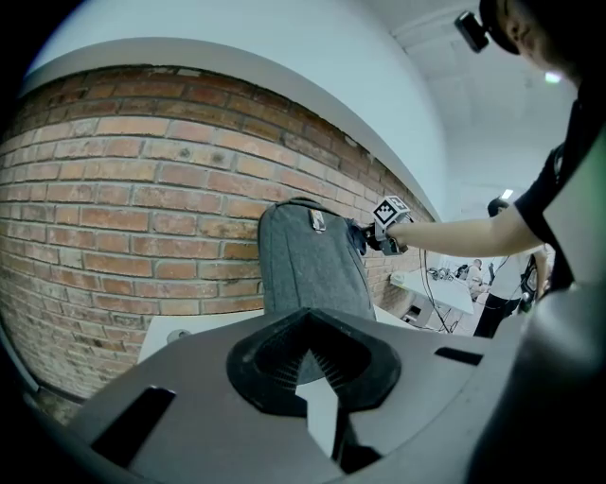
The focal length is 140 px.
the camera and point column 304, row 207 more than 300 mm apart?
yes
Does point column 432, row 190 lie farther from the camera than point column 292, row 283?
yes
Along the viewing direction, how far away is point column 364, row 121? Answer in a sentence.
Point column 364, row 121 appears at a camera distance of 350 mm.
Which has more distance from the camera: point column 376, row 181 or point column 393, row 275? Answer in a sentence.
Between point column 393, row 275 and point column 376, row 181, the more distant from the lens is point column 393, row 275.
